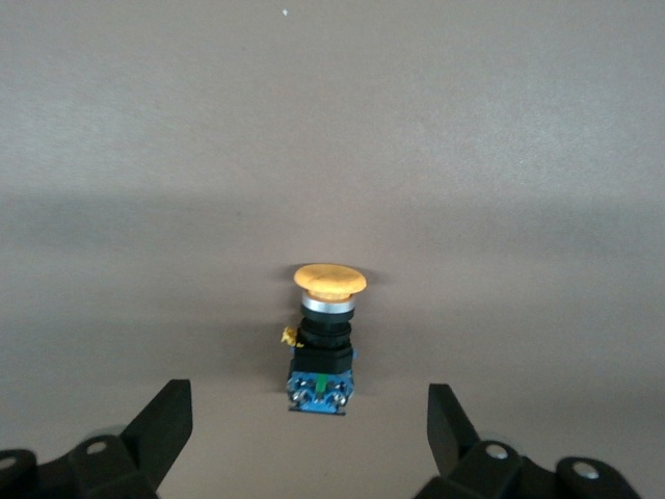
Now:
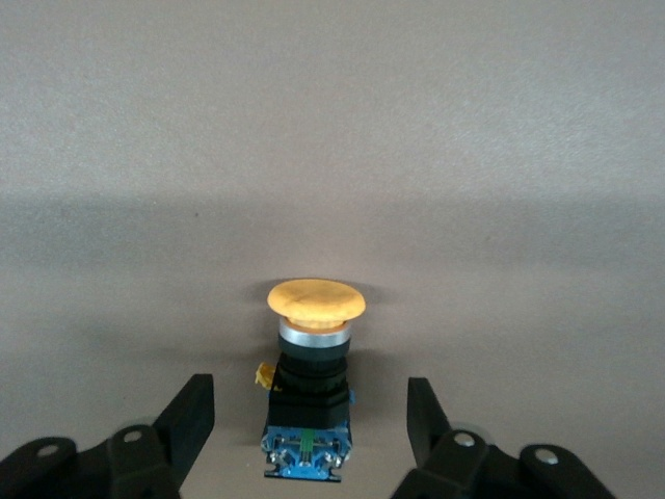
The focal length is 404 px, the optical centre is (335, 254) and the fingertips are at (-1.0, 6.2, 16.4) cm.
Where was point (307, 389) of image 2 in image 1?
[322, 345]
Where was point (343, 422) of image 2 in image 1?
[348, 370]
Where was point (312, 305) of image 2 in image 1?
[328, 281]
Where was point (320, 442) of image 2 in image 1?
[331, 384]
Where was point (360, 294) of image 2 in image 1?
[362, 276]
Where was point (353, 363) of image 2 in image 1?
[356, 328]
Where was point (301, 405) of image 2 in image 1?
[317, 357]
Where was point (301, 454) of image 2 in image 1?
[316, 394]
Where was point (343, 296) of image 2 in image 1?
[350, 276]
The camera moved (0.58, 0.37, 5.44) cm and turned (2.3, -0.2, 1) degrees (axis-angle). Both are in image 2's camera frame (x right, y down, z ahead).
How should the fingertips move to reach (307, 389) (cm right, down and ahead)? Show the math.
Match in image 1: (322, 345)
Lens distortion: small
Without the rotation = (322, 345) rotated by (-2.3, 0.2, -1) degrees = (325, 362)
Disparity in y = 362 − 389 = -27 px
Pixels from centre = 362 − 254 = 108 px
Depth = (focal length × move down − pixels from centre × move ahead) / disparity = (404 × 0.37 − 108 × 5.44) / (-27) = (149.48 − 587.52) / (-27) = -438.04 / (-27) = 16.2 cm
Right of the camera = (x − centre x) × depth / focal length = (307 − 335) × 16.2 / 404 = -1.1 cm
Down from the camera = (y − centre y) × depth / focal length = (389 − 254) × 16.2 / 404 = 5.4 cm
From the fingertips = (right, down, depth) − fingertips = (-1.1, 5.4, 16.2) − (-1.0, 6.2, 16.4) = (-0.1, -0.8, -0.2) cm
Would the fingertips close on that exact spot? yes
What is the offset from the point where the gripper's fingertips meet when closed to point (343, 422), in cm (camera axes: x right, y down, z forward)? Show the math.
Match in image 1: (348, 370)
Lens distortion: small
Without the rotation = (348, 370) rotated by (-2.3, 0.2, -1) degrees = (352, 388)
Disparity in y = 388 − 422 = -34 px
Pixels from centre = 388 − 254 = 134 px
Depth = (focal length × move down − pixels from centre × move ahead) / disparity = (404 × 0.37 − 134 × 5.44) / (-34) = (149.48 − 728.96) / (-34) = -579.48 / (-34) = 17.0 cm
Right of the camera = (x − centre x) × depth / focal length = (343 − 335) × 17.0 / 404 = 0.3 cm
Down from the camera = (y − centre y) × depth / focal length = (422 − 254) × 17.0 / 404 = 7.1 cm
From the fingertips = (right, down, depth) − fingertips = (0.3, 7.1, 17.0) − (-1.0, 6.2, 16.4) = (1.3, 0.9, 0.6) cm
Would the fingertips close on that exact spot? maybe
